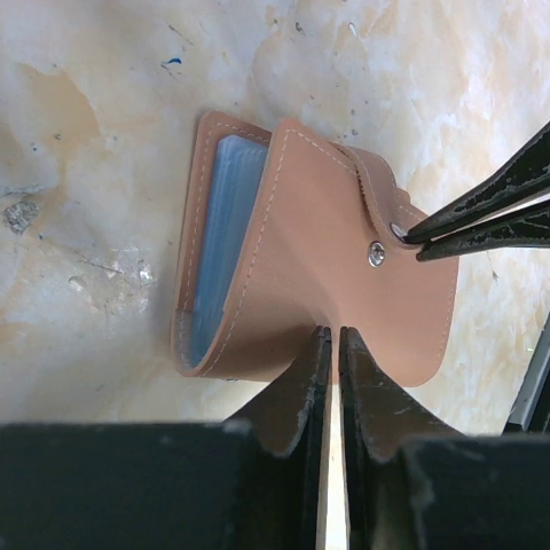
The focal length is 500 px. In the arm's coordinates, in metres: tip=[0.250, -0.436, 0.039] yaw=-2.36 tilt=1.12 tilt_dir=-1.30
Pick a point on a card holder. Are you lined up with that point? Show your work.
Card holder: pixel (328, 272)
Going straight down, the gripper lands at: (277, 333)
Offset right in the picture ≈ 0.001 m
Offset up in the picture ≈ 0.021 m
Picture right, in the arm's axes = (cos(yaw), sin(yaw)) = (cos(-2.36), sin(-2.36)) = (-0.710, -0.704)
Picture up, in the arm's axes = (-sin(yaw), cos(yaw)) = (0.704, -0.710)
Move = offset right * picture right + offset up * picture up = 0.001 * (-0.710, -0.704) + 0.021 * (0.704, -0.710) = (0.014, -0.016) m
Target = tip + move = (0.250, -0.436) + (0.014, -0.016) = (0.264, -0.452) m
Length of the move = sqrt(0.014^2 + (-0.016)^2) = 0.021 m
Lined up (within 0.02 m)? 0.021 >= 0.02, so no
